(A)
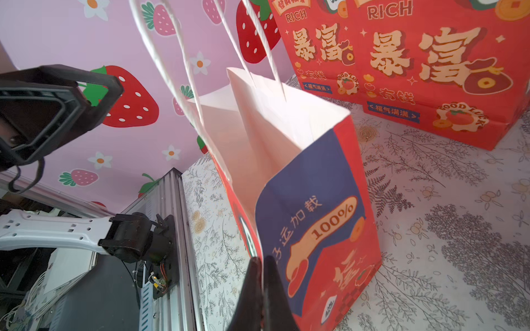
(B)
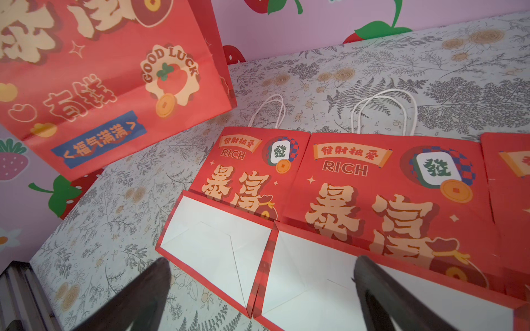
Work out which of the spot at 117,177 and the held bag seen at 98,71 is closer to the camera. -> held bag seen at 98,71
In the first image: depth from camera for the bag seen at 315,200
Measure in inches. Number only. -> 4.1
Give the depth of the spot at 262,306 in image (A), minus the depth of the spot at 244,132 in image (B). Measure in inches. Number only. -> -12.8
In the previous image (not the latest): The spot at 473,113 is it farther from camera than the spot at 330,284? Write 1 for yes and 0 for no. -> 1
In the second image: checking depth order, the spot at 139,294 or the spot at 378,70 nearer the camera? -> spot at 139,294
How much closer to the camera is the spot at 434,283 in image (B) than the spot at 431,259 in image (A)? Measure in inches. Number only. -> 3.5
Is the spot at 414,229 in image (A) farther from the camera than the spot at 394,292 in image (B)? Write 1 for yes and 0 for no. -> 1
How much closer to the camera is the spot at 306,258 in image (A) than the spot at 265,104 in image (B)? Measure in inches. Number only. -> 12.9
